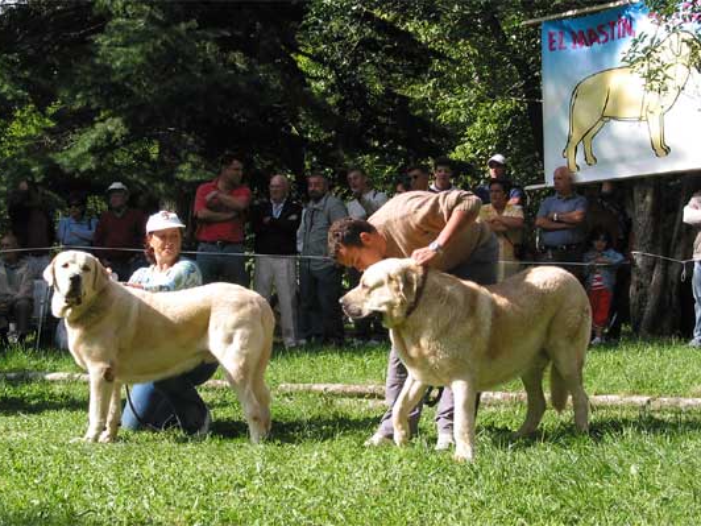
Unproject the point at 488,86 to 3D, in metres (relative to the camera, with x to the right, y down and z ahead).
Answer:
(2.44, -3.13, 19.71)

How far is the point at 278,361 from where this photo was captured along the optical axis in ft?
36.2

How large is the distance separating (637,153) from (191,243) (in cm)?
572

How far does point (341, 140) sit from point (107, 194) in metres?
3.44

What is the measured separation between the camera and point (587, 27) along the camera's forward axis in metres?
13.9

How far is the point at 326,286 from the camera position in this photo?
1294 centimetres

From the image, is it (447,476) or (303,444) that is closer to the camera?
(447,476)

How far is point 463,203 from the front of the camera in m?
6.75

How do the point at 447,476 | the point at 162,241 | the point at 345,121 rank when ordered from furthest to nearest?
the point at 345,121 > the point at 162,241 > the point at 447,476

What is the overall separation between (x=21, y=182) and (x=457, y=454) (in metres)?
8.50

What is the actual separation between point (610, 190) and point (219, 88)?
5.22 metres

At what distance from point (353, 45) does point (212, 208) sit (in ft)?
18.7

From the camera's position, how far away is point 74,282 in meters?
7.24

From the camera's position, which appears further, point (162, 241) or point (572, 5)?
point (572, 5)

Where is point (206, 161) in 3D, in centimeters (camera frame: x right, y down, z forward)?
(-182, -128, 1400)

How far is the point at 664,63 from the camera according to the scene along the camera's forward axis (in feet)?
42.0

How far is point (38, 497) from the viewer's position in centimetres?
545

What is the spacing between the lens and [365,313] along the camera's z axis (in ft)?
21.3

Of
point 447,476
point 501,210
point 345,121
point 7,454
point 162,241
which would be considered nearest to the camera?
point 447,476

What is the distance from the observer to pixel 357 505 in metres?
5.16

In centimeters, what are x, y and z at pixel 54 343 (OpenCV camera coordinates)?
(-375, 102, 1405)

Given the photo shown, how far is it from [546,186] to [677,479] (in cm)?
892
